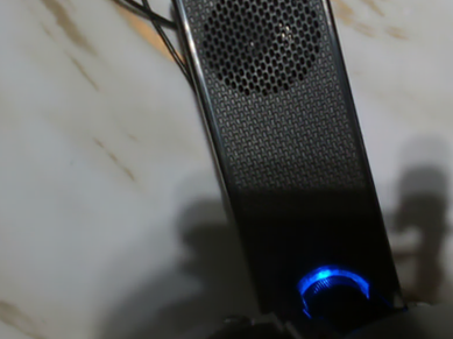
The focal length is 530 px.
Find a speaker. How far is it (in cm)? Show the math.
Pixel: (256, 27)
Edge pixels: (215, 157), (358, 122)
Apparent size = √((358 − 215)² + (157 − 122)²) = 147 px
Real size ≈ 5.5 cm
Depth = focal length × real size / apparent size = 530 × 5.5 / 147 = 19.8 cm
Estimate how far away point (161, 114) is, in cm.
26.4
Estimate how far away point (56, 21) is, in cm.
25.9
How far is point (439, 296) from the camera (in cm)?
27.8
